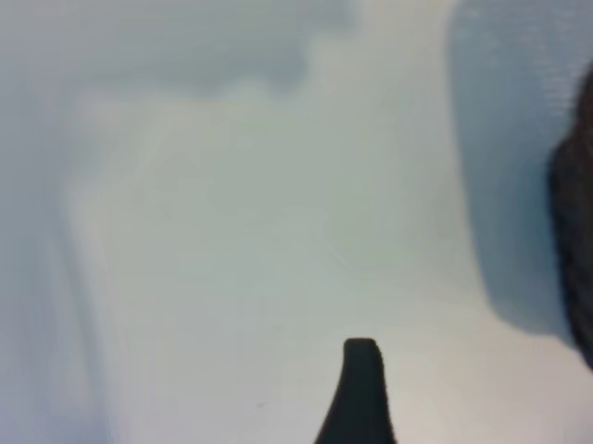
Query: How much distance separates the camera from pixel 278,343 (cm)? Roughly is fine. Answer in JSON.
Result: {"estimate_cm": 33}
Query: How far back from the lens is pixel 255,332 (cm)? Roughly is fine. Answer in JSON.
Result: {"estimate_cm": 33}
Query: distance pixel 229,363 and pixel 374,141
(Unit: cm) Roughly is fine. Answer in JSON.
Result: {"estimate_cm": 18}
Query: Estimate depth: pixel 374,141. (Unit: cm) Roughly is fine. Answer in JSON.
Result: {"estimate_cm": 31}
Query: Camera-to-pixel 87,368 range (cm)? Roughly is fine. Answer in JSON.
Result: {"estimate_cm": 32}
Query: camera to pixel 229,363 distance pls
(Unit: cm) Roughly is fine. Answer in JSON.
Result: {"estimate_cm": 33}
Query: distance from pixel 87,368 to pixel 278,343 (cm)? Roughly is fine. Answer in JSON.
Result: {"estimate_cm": 13}
